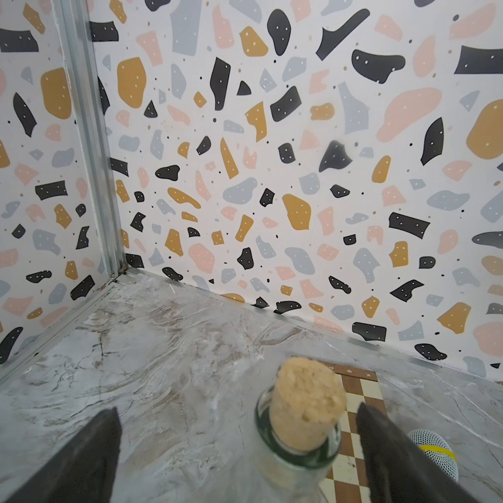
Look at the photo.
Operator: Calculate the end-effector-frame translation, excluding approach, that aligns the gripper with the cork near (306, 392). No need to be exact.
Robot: right 0.02 m, up 0.02 m
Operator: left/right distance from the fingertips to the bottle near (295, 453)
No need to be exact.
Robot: right 0.02 m
